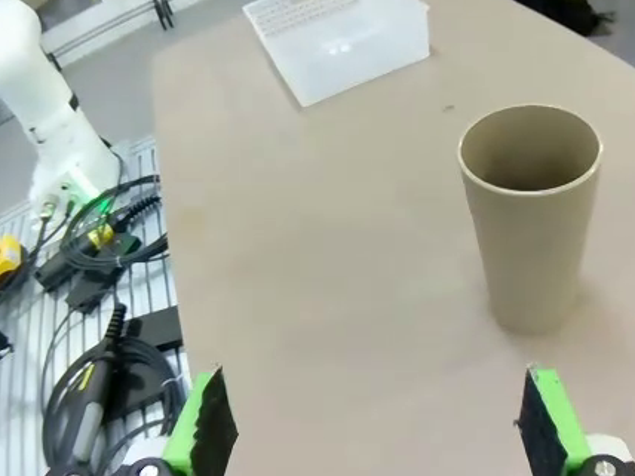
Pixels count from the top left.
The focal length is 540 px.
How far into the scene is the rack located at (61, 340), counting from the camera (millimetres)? 742
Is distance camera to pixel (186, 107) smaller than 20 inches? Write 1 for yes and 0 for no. 0
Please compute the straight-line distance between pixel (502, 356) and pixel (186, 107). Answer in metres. 0.613
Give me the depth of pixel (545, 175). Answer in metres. 0.341
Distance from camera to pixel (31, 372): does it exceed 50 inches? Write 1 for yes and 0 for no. 0
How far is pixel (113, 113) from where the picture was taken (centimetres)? 276.1
